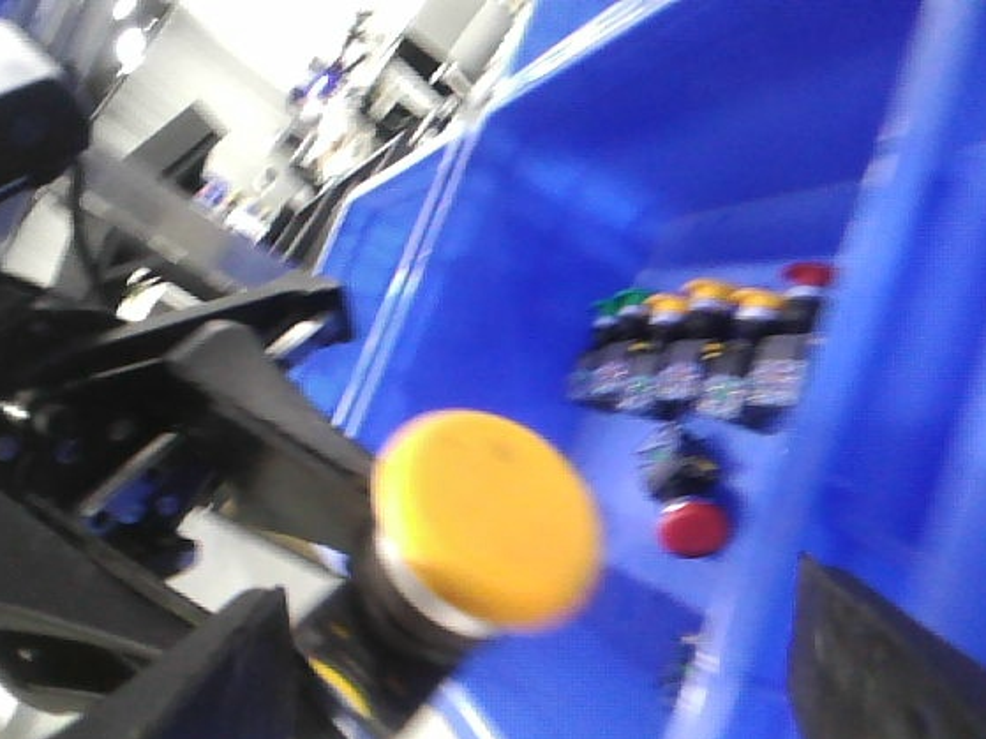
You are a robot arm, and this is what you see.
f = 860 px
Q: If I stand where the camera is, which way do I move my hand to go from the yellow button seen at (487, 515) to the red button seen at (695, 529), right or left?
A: right
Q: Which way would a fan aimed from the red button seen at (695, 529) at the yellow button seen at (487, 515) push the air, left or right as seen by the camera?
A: left
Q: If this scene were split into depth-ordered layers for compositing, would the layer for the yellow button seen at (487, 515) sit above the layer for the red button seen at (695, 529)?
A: yes
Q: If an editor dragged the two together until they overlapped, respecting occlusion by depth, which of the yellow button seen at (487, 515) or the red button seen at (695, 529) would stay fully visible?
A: the yellow button
